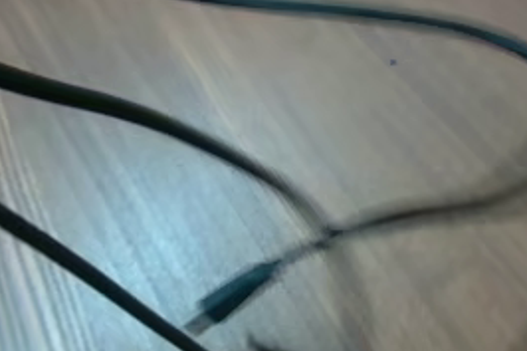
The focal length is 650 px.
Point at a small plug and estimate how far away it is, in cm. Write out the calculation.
Location: (220, 302)
Edges: (186, 329), (278, 260)
Apparent span = √((278 − 186)² + (329 − 260)²) = 115 px
True span ≈ 6.5 cm
Distance from the camera = focal length × true span ÷ apparent span = 650 × 6.5 ÷ 115 = 36.7 cm
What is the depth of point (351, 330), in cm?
33.8
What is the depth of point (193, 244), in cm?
36.1
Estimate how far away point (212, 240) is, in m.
0.363
